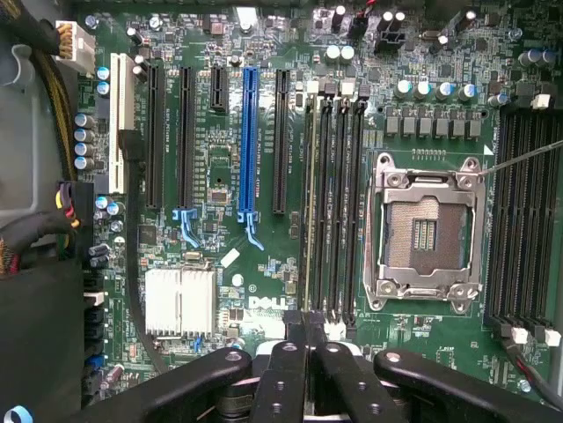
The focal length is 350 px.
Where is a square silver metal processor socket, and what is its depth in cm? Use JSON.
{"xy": [423, 256], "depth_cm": 22.7}
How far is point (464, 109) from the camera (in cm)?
22.4
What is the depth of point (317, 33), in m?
0.22
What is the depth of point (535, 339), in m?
0.22
